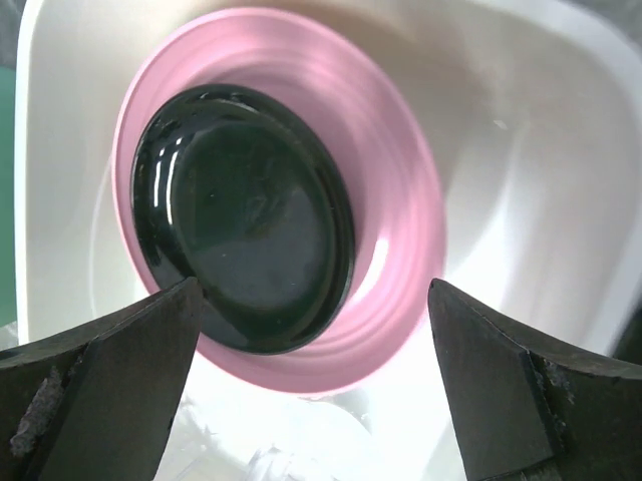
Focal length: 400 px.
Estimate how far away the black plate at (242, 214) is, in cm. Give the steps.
Real span: about 14.4 cm
Edge pixels: (207, 85), (279, 352)
Span in the image = sqrt((279 - 207)^2 + (352 - 85)^2) = 277 px
Distance = focal length * real span / span in the image = 400 * 14.4 / 277 = 20.8 cm
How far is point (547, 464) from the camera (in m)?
0.07
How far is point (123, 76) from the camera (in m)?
0.22
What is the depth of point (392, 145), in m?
0.19
